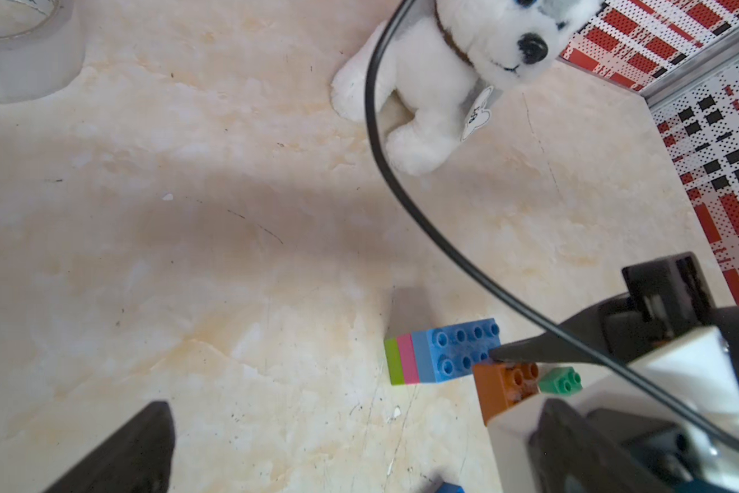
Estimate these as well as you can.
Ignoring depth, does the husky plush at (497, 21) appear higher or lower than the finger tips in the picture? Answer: higher
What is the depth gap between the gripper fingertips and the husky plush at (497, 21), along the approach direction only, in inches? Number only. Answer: 8.4
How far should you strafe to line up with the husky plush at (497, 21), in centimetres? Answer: right by 9.6
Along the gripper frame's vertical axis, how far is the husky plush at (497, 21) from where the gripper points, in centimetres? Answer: up by 7.7
